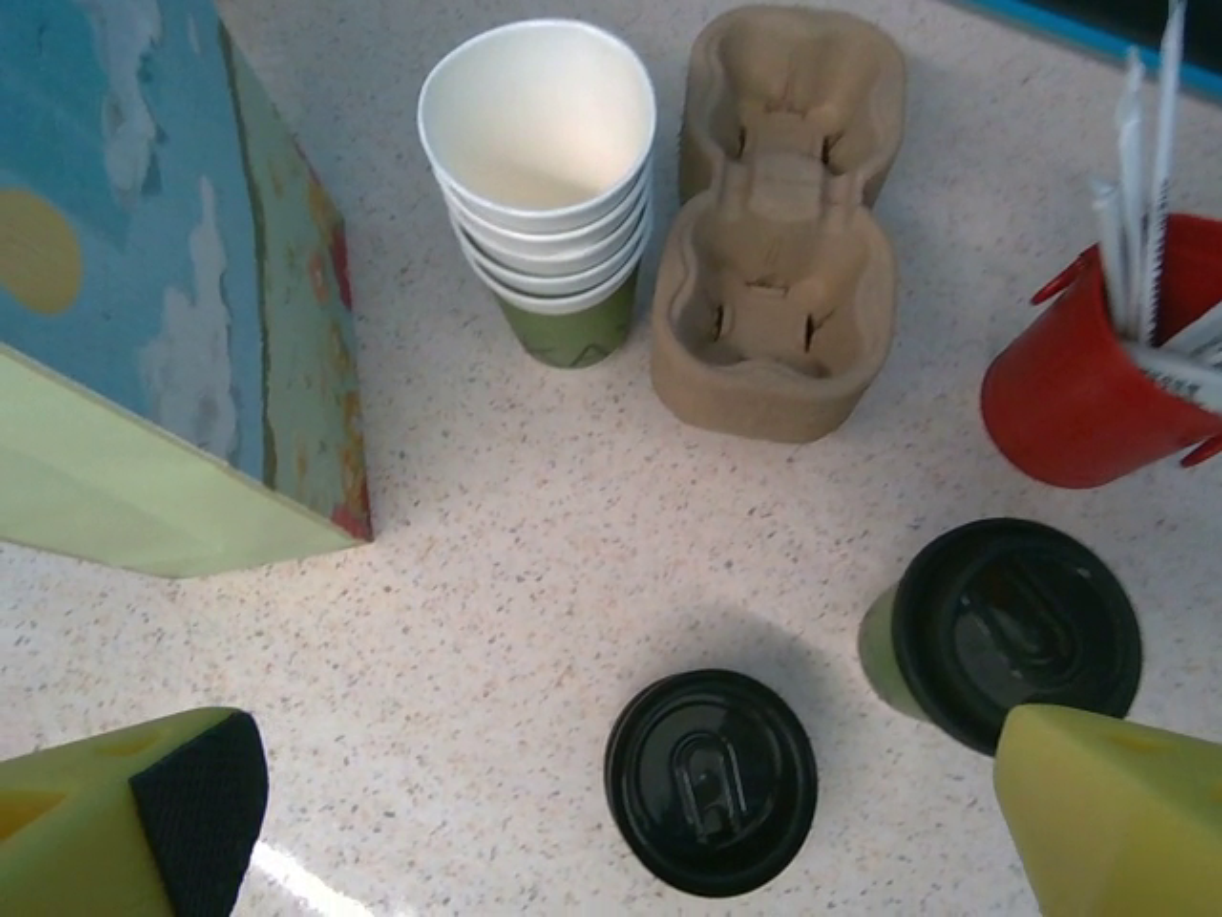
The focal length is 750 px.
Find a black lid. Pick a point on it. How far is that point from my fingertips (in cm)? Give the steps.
Where the fingertips would meet: at (624, 744), depth ~ 9.3 cm
Black lid: at (711, 759), depth ~ 32.9 cm
Ahead = object depth - fingertip depth = 32.9 - 9.3 = 23.6 cm
Right of the fingertips ~ 4.2 cm
Down from the fingertips ~ 9.5 cm
Total distance = sqrt(ahead**2 + right**2 + down**2) = sqrt(23.6**2 + 4.2**2 + 9.5**2) = 25.8 cm
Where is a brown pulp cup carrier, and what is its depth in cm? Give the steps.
Position in the image: (774, 297)
Edges: (681, 215), (882, 234)
Span in the image = sqrt((882 - 681)**2 + (234 - 215)**2) = 202 px
Actual span ~ 9.2 cm
Distance = focal length * actual span / span in the image = 750 * 9.2 / 202 = 34.2 cm
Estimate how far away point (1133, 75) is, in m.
0.260
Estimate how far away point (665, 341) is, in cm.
32.6
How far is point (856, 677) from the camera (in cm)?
37.8
